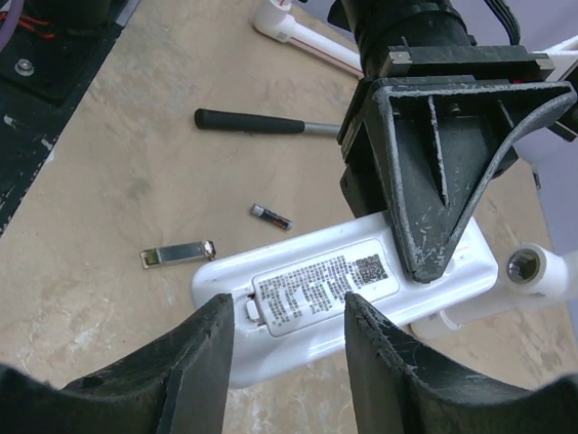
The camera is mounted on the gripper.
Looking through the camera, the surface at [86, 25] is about 0.399m away.
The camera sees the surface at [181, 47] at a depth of 0.475m.
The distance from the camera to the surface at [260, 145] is 0.470m.
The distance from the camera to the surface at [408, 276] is 0.179m.
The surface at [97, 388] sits 0.069m from the camera.
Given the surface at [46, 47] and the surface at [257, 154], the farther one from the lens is the surface at [257, 154].
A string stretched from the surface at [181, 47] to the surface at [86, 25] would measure 0.102m.
